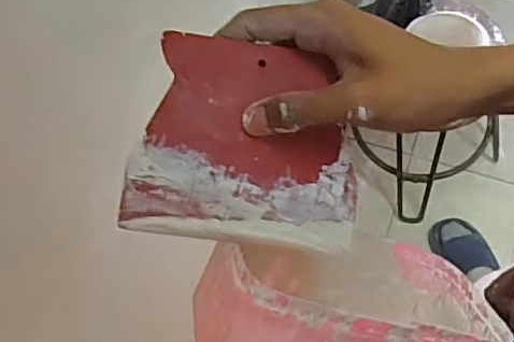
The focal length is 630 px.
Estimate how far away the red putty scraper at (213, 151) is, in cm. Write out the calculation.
Endpoints: (123, 178), (356, 178)
Actual size ~ 12.6 cm
Size in pixels = 356 - 123 = 233 px
Depth = focal length * actual size / size in pixels = 630 * 12.6 / 233 = 34.1 cm
